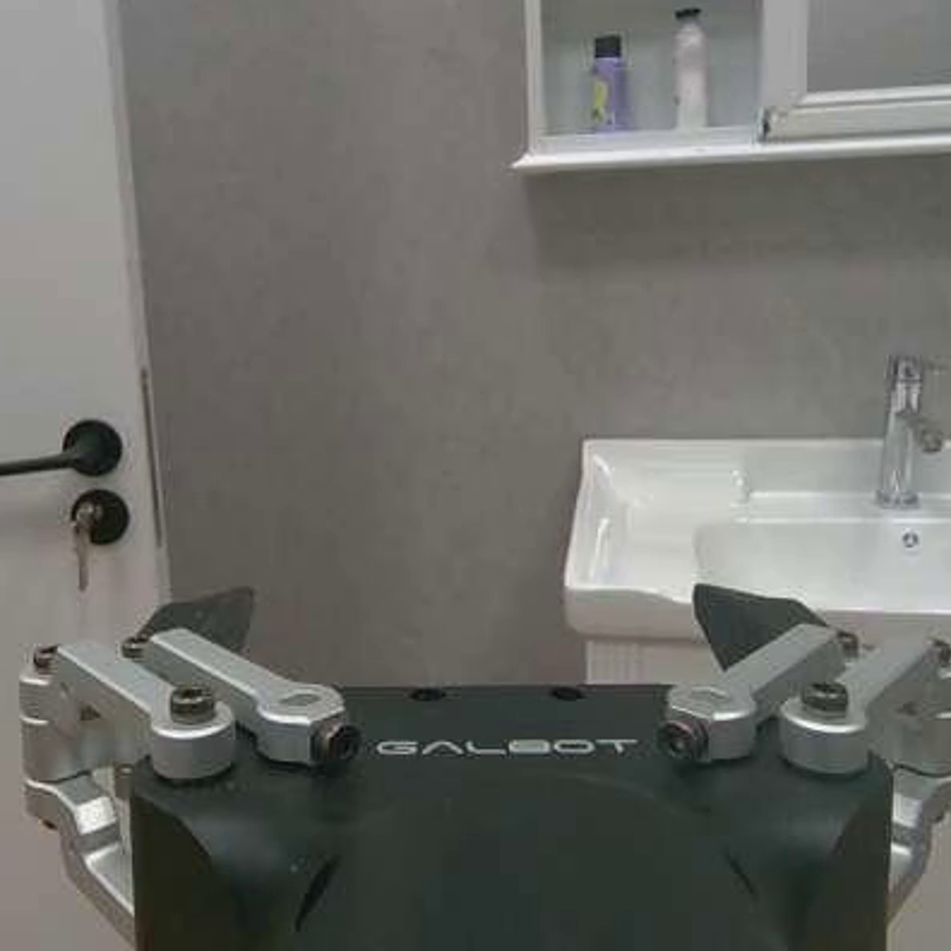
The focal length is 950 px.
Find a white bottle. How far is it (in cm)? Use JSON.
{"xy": [692, 92], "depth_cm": 116.6}
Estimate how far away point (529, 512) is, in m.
1.372
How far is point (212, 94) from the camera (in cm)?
135.3
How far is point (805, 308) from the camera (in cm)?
124.5
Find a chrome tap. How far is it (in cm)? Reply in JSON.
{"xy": [911, 433], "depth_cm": 116.8}
